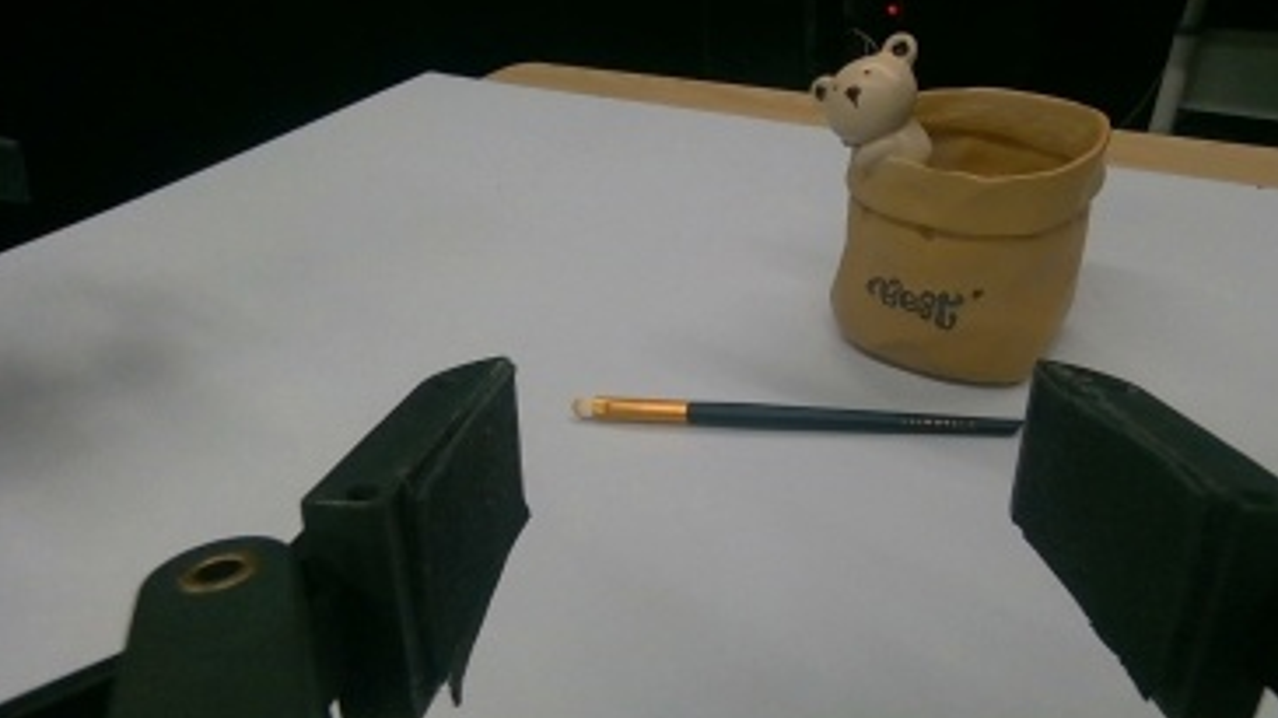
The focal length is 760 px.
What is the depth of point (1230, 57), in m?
1.39
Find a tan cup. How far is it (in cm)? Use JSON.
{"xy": [964, 225], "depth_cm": 22.3}
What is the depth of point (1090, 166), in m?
0.21
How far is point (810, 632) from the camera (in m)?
0.20
